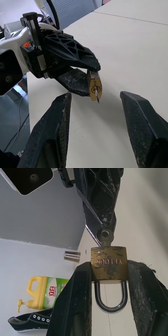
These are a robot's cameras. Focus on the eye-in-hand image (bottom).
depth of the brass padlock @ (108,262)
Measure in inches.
3.7 inches
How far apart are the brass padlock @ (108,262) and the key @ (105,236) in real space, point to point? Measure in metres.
0.021 metres
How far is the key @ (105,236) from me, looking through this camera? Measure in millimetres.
105 millimetres
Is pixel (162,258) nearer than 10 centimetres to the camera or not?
Nope
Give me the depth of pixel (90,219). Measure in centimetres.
10.7 centimetres
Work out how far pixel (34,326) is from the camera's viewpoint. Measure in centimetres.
46.8 centimetres
